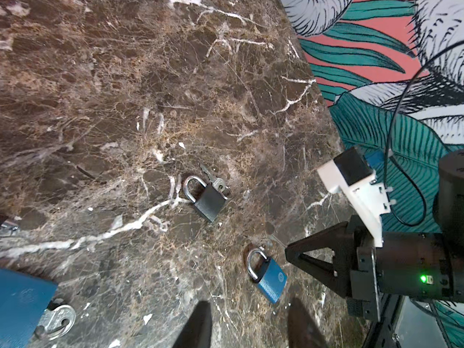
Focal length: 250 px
Say someone nudges the large blue padlock at (0, 313) straight away from the middle of the picture. Would it slide left or right?
A. right B. left
B. left
If the small blue padlock at (267, 275) is nudged a bit to the left in the camera view, does the horizontal gap between it and the large blue padlock at (0, 313) shrink?
A. yes B. no
A. yes
If the aim is to nudge the small blue padlock at (267, 275) so it ends up nearer the seated key at (57, 321), should the gripper contact the small blue padlock at (267, 275) on its left or right side from the camera's perspective?
A. left B. right
B. right
Should the photographer's focus distance for the large blue padlock at (0, 313) be set nearer or farther compared with that for the small blue padlock at (267, 275)?
A. farther B. nearer
B. nearer
